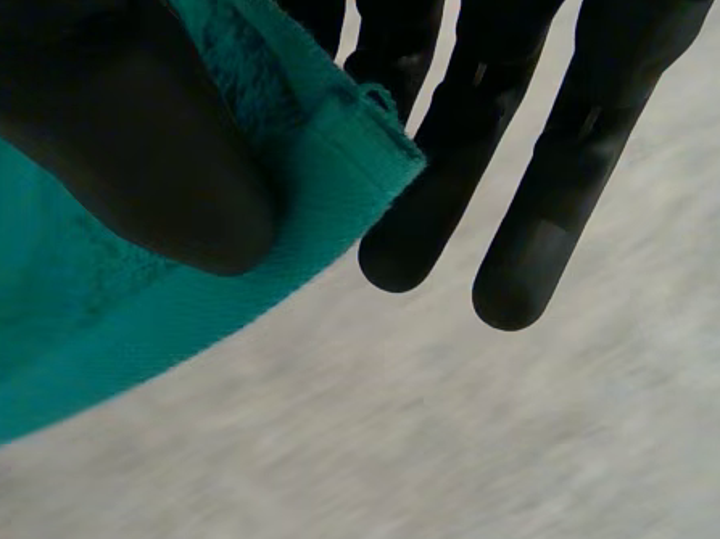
**Question:** Distance of the surface at (437, 301) from the lens?
A. 339 mm B. 593 mm
**Answer:** B. 593 mm

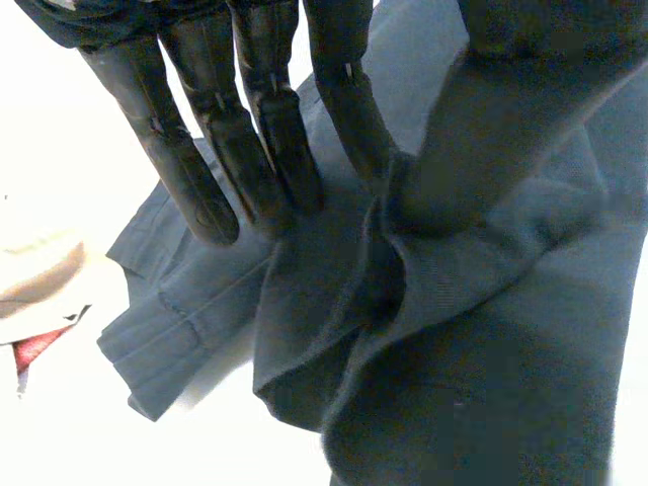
**Question:** Distance of the surface at (69, 455) from the lens?
A. 227 mm B. 114 mm
**Answer:** A. 227 mm

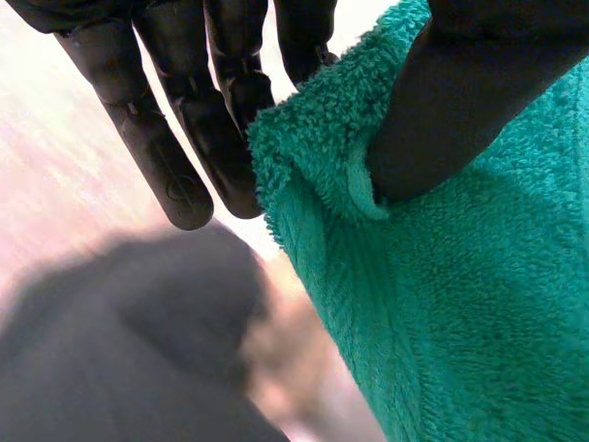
**Question:** Distance of the surface at (18, 63) from the lens?
A. 224 mm B. 464 mm
**Answer:** B. 464 mm

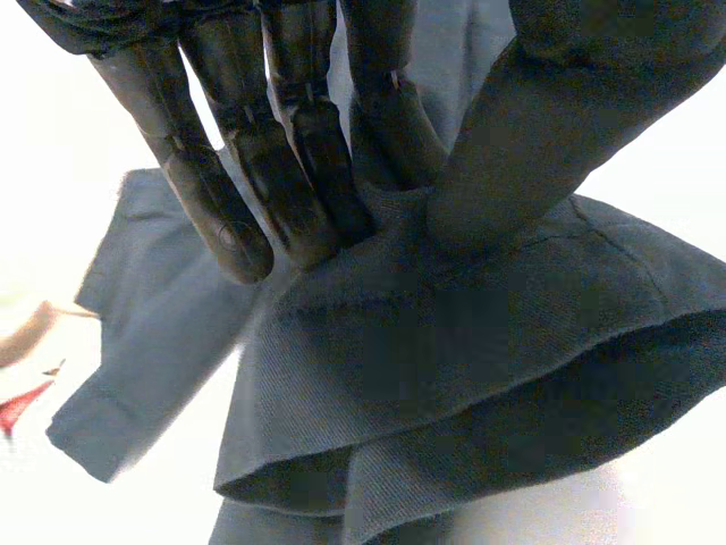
**Question:** Distance of the surface at (27, 362) from the lens?
A. 362 mm B. 634 mm C. 1109 mm
**Answer:** A. 362 mm

